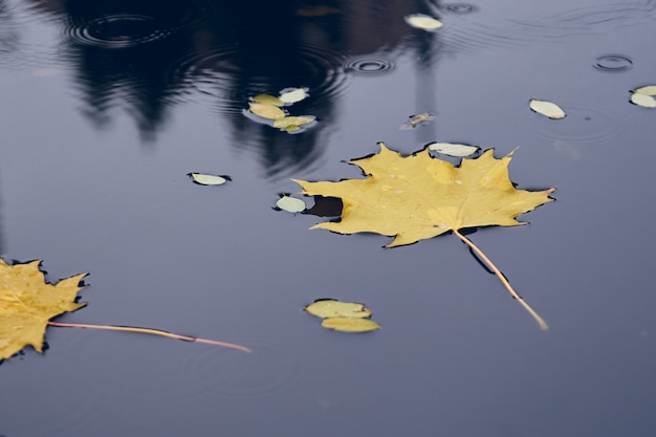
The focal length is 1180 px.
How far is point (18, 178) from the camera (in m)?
0.779
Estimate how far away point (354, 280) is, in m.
0.666
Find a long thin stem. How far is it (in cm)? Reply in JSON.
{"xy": [151, 332], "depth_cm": 63.6}
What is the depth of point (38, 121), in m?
0.855
